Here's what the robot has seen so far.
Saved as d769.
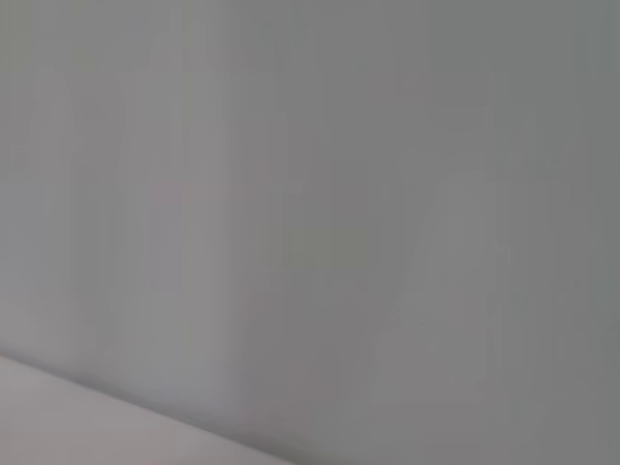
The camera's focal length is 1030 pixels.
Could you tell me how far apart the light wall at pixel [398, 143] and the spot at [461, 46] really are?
0.060 m.
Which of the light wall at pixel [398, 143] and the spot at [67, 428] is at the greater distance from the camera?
The spot at [67, 428].
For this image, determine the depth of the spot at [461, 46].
0.485 m.
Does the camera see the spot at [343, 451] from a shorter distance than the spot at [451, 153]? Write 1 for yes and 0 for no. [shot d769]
0
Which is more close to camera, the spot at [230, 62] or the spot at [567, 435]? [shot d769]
The spot at [567, 435].
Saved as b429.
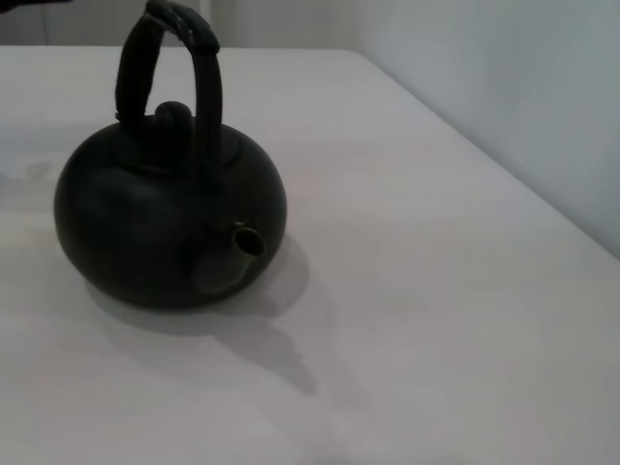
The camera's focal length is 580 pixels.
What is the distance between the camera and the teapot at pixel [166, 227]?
0.287 m.
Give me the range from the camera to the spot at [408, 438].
0.281 m.
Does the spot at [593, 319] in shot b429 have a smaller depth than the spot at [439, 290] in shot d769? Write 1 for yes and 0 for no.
1
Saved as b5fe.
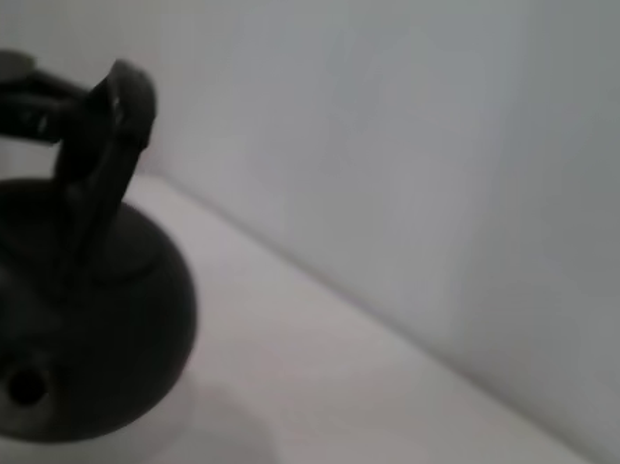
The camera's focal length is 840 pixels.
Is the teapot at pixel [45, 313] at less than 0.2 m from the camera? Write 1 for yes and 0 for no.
0
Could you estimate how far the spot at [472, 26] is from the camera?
0.486 m.
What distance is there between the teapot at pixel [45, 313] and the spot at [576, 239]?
0.276 m.
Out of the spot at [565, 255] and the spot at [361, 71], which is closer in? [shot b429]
The spot at [565, 255].
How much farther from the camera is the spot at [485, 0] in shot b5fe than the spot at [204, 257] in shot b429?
0.195 m.
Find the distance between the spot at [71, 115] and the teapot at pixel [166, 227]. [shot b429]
0.295 m.
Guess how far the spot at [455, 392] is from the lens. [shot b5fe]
0.503 m.
